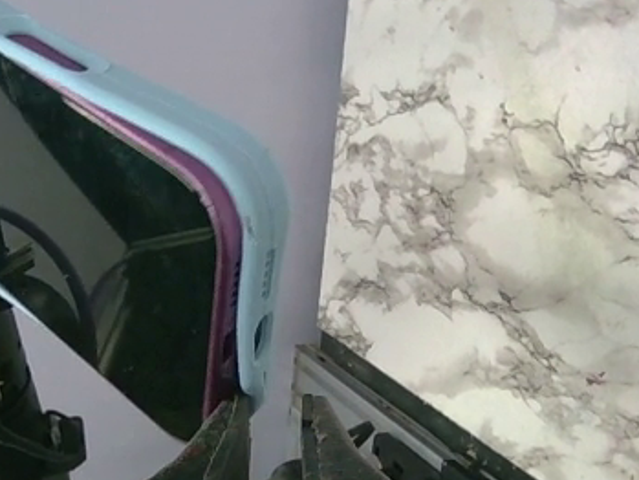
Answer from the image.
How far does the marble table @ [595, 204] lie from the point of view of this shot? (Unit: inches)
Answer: approximately 15.6 in
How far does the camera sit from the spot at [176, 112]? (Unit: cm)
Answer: approximately 11.8 cm
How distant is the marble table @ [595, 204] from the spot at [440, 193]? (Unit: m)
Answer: approximately 0.153 m
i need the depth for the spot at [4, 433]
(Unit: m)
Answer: approximately 0.271 m
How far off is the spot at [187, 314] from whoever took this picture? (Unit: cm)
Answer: approximately 13.2 cm
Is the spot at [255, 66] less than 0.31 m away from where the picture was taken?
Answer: no
